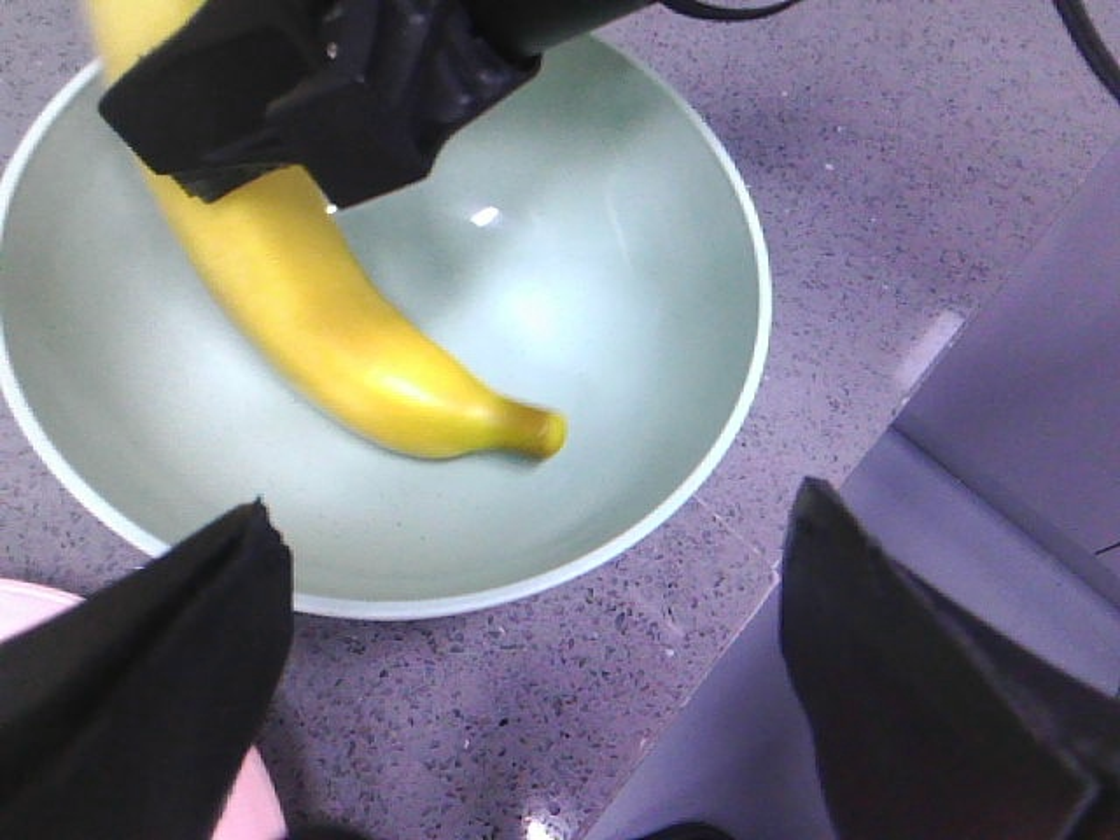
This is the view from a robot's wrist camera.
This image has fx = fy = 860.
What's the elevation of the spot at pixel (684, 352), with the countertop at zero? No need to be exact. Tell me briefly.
Its height is 6 centimeters.
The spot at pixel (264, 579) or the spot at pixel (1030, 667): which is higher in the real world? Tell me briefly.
The spot at pixel (1030, 667) is higher.
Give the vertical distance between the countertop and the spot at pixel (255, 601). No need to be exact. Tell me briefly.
Its height is 17 centimeters.
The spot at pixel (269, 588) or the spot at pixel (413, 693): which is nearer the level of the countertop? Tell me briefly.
The spot at pixel (413, 693) is lower.
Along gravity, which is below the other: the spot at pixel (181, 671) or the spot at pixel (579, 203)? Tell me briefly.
It's the spot at pixel (579, 203).
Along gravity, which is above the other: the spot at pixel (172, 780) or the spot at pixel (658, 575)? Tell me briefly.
It's the spot at pixel (172, 780).
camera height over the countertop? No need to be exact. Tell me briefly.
The camera is at 28 centimeters.
